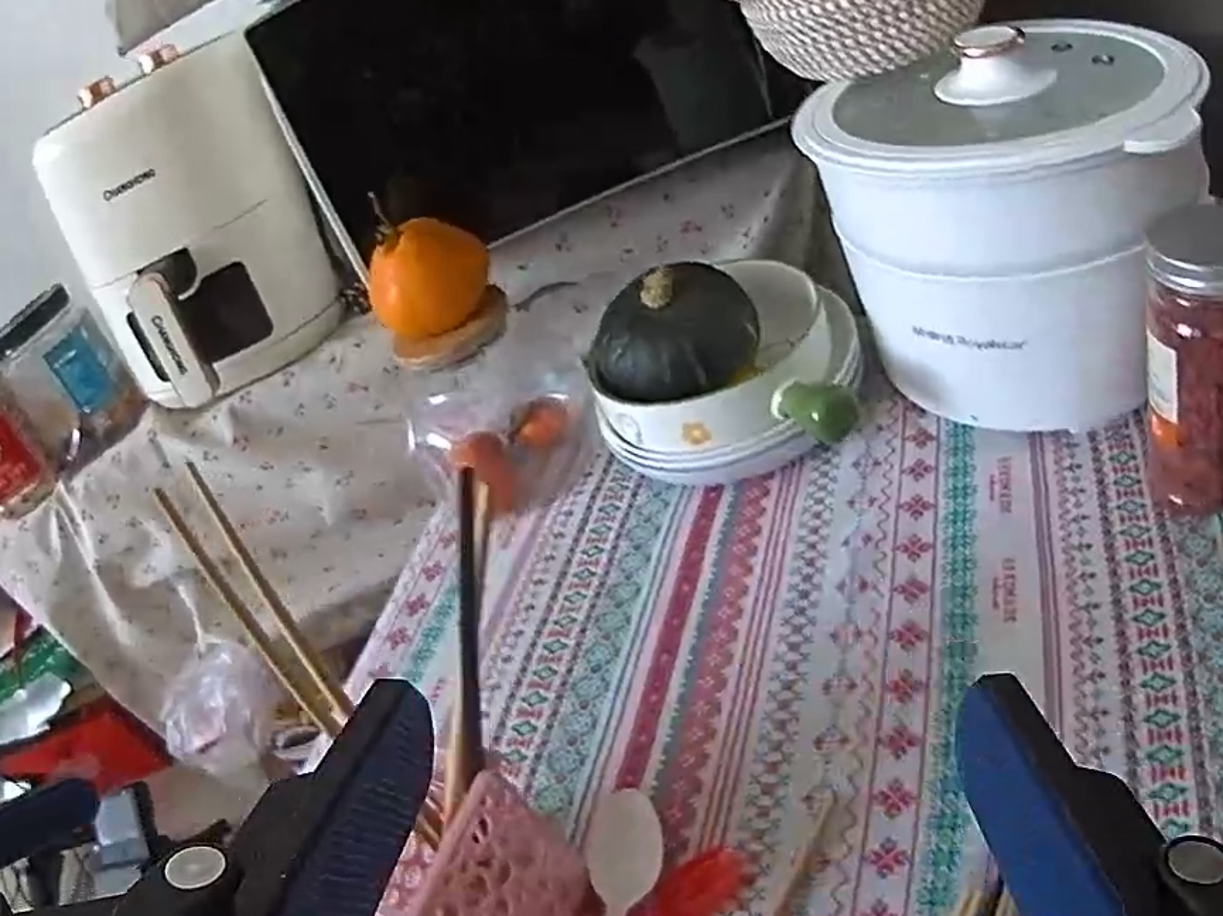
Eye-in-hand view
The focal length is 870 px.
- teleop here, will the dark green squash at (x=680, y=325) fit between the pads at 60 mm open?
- No
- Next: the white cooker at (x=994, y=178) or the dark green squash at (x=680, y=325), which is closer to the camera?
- the white cooker
